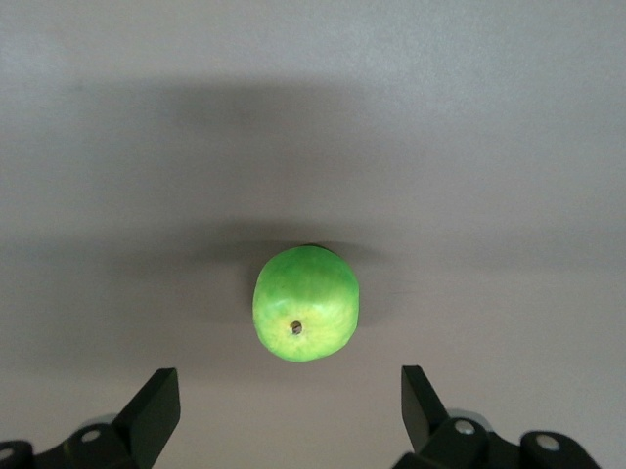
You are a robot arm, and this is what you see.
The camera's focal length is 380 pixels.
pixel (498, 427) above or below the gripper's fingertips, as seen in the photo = below
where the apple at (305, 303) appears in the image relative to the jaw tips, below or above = above
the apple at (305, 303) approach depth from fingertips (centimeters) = 8.3
